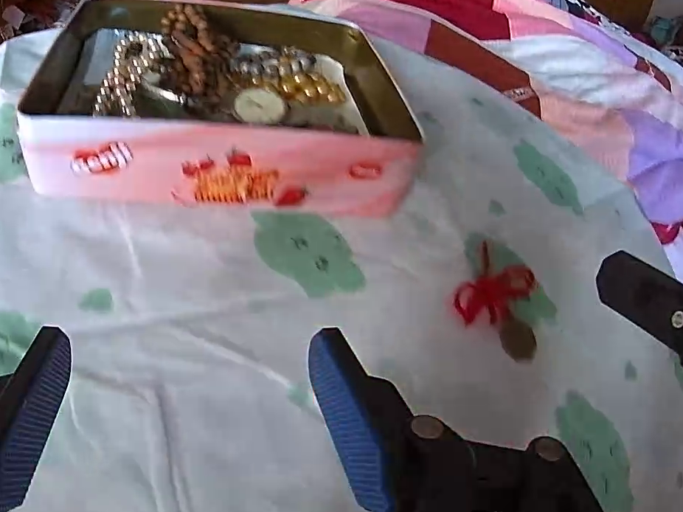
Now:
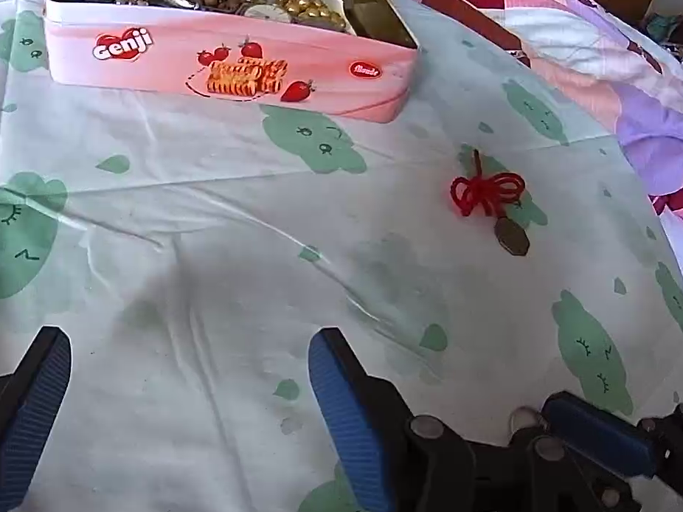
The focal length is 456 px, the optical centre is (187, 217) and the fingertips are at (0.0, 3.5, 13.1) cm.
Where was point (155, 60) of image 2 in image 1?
[137, 173]
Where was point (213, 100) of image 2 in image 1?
[202, 210]
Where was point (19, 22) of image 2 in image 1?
out of view
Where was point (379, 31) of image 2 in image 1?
[381, 101]
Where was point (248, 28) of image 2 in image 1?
[234, 136]
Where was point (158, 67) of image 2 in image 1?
[141, 180]
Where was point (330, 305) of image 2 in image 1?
[317, 454]
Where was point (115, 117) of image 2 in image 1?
[97, 240]
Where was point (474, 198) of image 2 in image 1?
[480, 302]
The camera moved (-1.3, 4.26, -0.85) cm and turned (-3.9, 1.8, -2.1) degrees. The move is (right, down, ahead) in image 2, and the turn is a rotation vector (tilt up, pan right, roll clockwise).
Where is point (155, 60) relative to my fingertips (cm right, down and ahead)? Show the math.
Same point in image 1: (137, 173)
Lens distortion: too large to triangulate
Depth ≈ 21.4 cm
Right of the camera ≈ -1.6 cm
Down from the camera ≈ -7.7 cm
Offset = (right, down, depth) − fingertips = (-1.6, -7.7, 21.4) − (0.0, 3.5, 13.1) = (-1.6, -11.2, 8.3) cm
Would the fingertips close on that exact spot? no
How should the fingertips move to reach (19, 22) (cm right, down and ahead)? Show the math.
Same point in image 1: out of view, so can't triangulate
Depth ≈ 25.7 cm
Right of the camera ≈ -10.7 cm
Down from the camera ≈ -12.4 cm
Offset = (right, down, depth) − fingertips = (-10.7, -12.4, 25.7) − (0.0, 3.5, 13.1) = (-10.7, -15.9, 12.6) cm
Would the fingertips close on that exact spot? no
